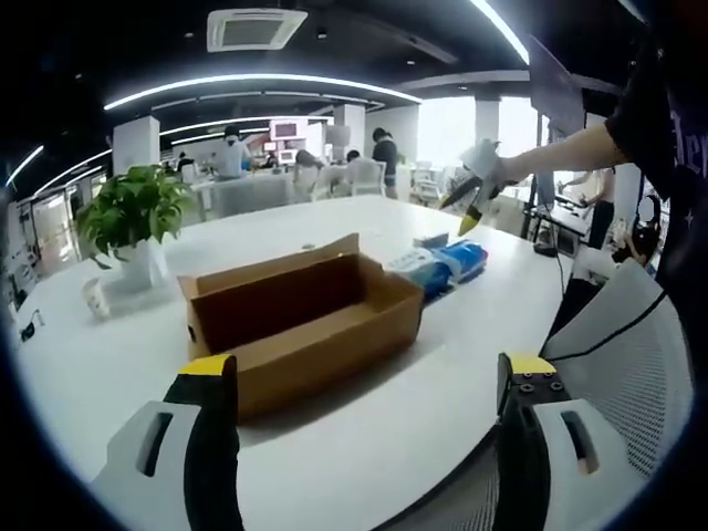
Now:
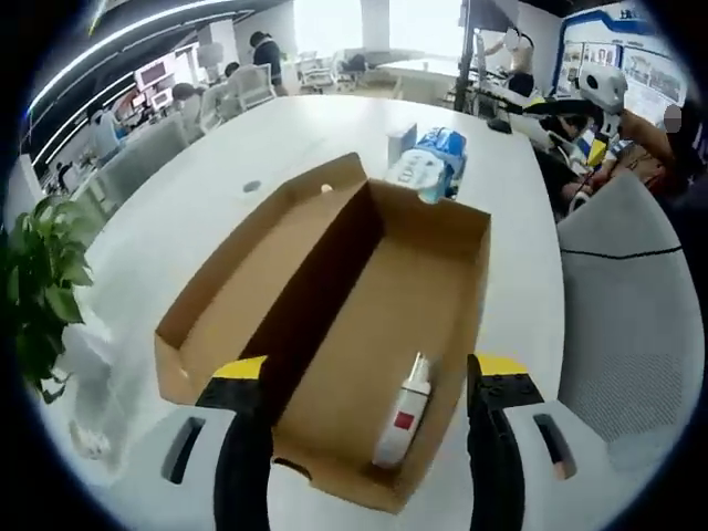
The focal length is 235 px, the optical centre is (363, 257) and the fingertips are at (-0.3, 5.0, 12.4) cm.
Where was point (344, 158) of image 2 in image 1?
[351, 235]
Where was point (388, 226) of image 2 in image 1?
[368, 294]
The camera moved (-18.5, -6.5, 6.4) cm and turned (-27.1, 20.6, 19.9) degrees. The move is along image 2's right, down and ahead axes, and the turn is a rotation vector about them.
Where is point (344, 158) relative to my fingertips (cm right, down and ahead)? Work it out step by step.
In image 1: (351, 235)
Lens distortion: small
Without the rotation = (351, 235) rotated by (27.1, -20.6, -19.9) degrees = (217, 125)
Disparity in x = 217 - 344 = -127 px
Pixels from centre = 217 - 363 = -146 px
Depth = (focal length * move right - pixels from centre * move ahead) / disparity = (235 * (-18.5) - (-146) * 6.4) / (-127) = (-4347.5 - (-934.4)) / (-127) = -3413.1 / (-127) = 26.9 cm
Right of the camera ≈ -2.4 cm
Down from the camera ≈ -12.1 cm
From the fingertips = (right, down, depth) - fingertips = (-2.4, -12.1, 26.9) - (-0.3, 5.0, 12.4) = (-2.1, -17.1, 14.5) cm
Would the fingertips close on that exact spot? no
